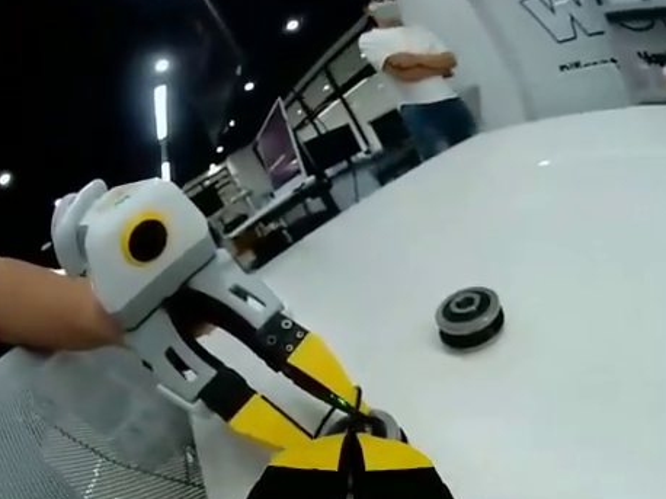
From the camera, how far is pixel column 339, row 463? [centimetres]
About 7.2 centimetres.
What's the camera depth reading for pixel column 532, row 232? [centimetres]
About 24.0 centimetres.
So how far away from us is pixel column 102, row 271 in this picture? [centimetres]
About 12.0 centimetres.
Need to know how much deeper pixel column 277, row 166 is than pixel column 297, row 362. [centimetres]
About 78.7 centimetres.
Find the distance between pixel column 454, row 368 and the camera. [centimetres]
About 15.5 centimetres.
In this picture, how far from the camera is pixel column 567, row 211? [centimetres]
About 23.6 centimetres.
